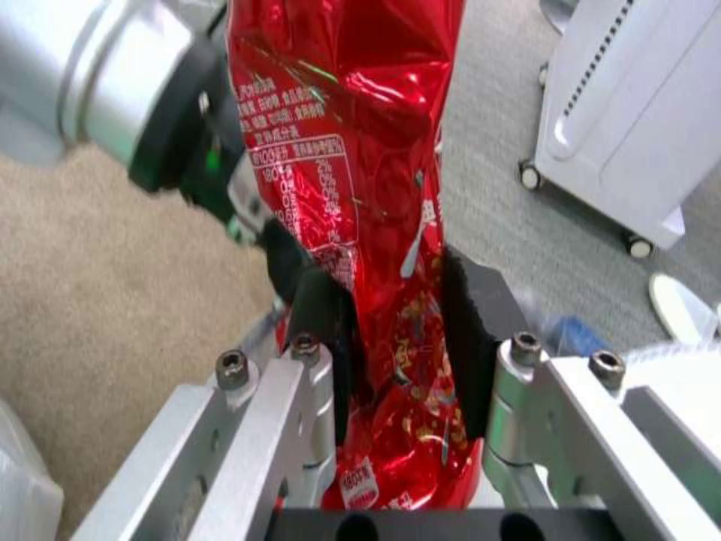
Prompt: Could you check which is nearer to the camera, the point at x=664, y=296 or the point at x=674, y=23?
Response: point at x=674, y=23

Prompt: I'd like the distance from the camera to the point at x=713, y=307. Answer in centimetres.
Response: 84.4

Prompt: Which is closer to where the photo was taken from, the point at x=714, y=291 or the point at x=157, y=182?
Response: point at x=157, y=182

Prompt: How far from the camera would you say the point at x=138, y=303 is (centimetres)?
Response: 53.2

